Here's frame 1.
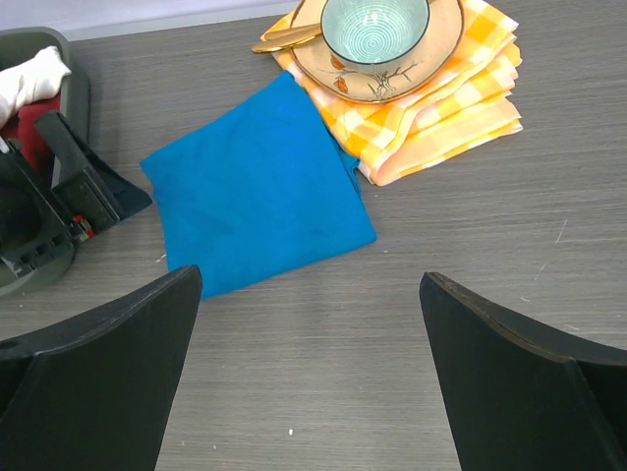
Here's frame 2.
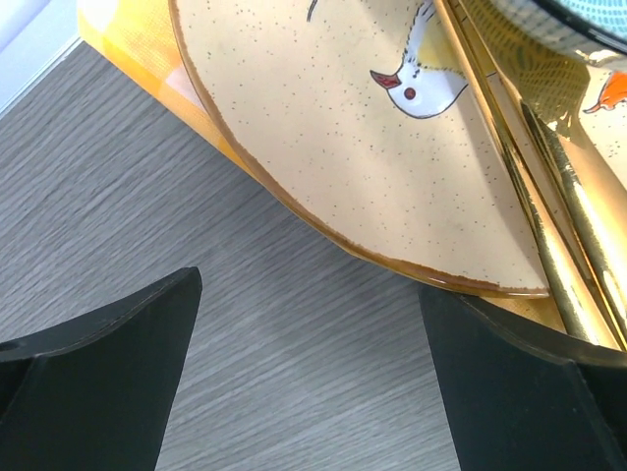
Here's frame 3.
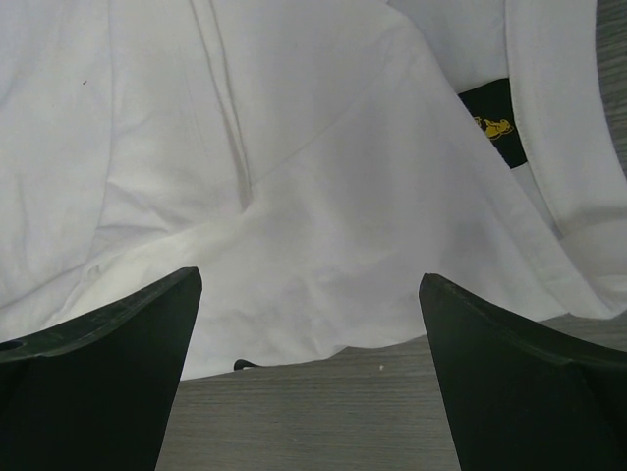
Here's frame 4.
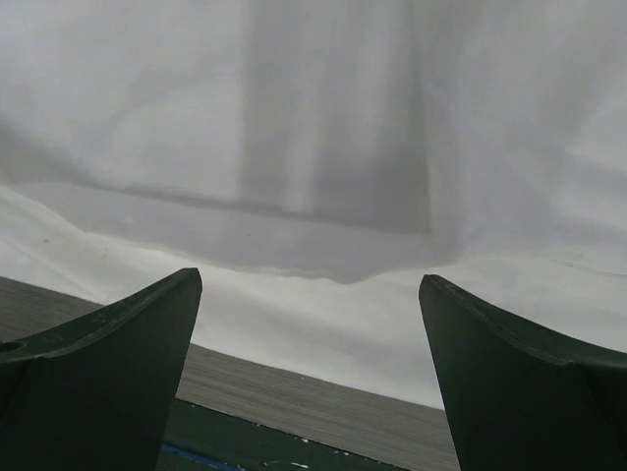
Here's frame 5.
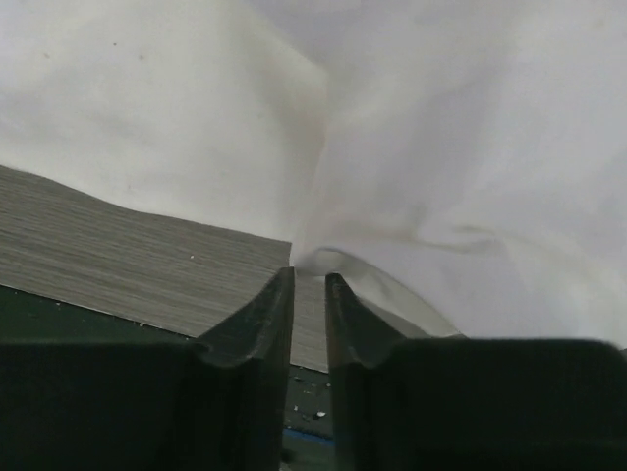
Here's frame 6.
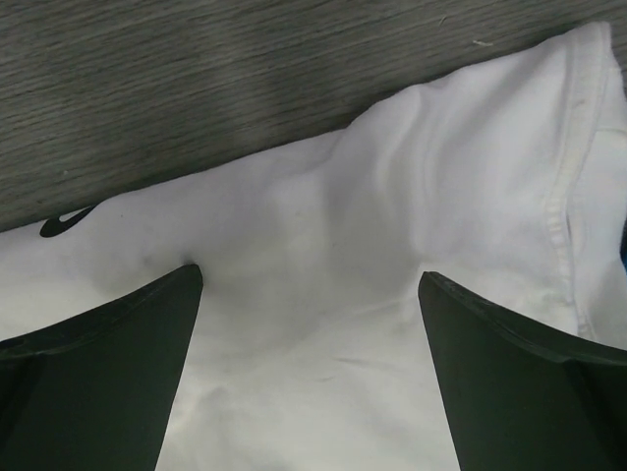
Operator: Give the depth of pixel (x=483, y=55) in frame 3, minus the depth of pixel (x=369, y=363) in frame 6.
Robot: -25 millimeters
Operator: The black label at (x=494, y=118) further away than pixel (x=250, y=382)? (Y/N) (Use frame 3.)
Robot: N
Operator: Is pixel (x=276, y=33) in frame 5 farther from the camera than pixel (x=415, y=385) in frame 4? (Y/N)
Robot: N
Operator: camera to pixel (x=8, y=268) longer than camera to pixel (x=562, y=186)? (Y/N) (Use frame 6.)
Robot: N
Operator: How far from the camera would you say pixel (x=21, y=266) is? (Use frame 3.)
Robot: 296 millimeters
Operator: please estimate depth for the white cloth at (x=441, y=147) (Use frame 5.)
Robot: 166 millimeters
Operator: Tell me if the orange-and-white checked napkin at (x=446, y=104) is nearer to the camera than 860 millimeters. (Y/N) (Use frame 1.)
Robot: Y
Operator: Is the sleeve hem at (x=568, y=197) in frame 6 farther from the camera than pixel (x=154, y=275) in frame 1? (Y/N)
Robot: N
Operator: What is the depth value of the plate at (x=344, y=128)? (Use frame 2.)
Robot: 108 millimeters
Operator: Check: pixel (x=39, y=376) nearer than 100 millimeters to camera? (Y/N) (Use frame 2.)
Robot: Y
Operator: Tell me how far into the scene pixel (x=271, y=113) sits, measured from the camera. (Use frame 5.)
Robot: 170 millimeters
